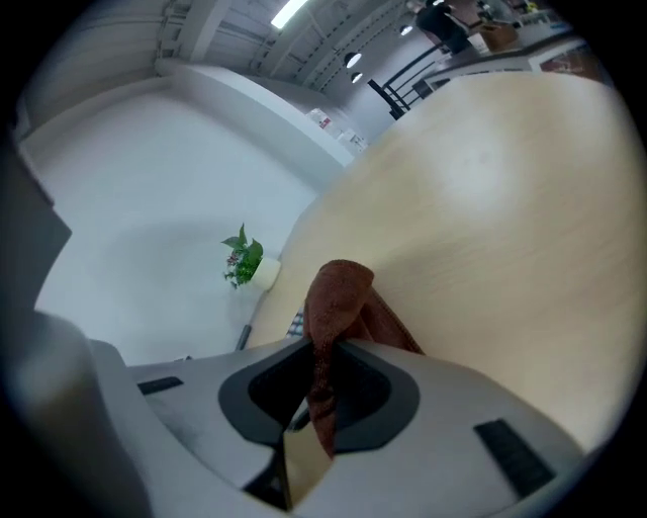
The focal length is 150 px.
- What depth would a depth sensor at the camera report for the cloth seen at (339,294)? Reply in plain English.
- 10.4 centimetres, roughly.
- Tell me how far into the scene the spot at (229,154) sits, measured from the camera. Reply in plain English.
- Depth: 77.6 centimetres.
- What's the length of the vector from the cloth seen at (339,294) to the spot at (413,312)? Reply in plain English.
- Just about 6.6 centimetres.
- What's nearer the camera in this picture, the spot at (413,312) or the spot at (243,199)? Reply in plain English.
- It's the spot at (413,312).
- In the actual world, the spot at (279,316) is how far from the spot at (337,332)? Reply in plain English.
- It's about 27.2 centimetres.
